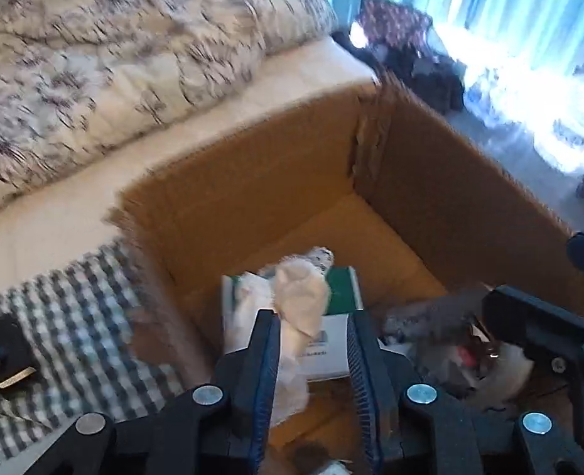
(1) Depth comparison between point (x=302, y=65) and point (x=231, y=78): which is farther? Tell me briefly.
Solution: Point (x=302, y=65) is farther.
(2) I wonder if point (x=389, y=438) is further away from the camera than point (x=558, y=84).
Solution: No
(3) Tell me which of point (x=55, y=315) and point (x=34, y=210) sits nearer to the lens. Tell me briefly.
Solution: It's point (x=55, y=315).
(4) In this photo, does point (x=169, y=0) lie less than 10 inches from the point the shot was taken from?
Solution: No
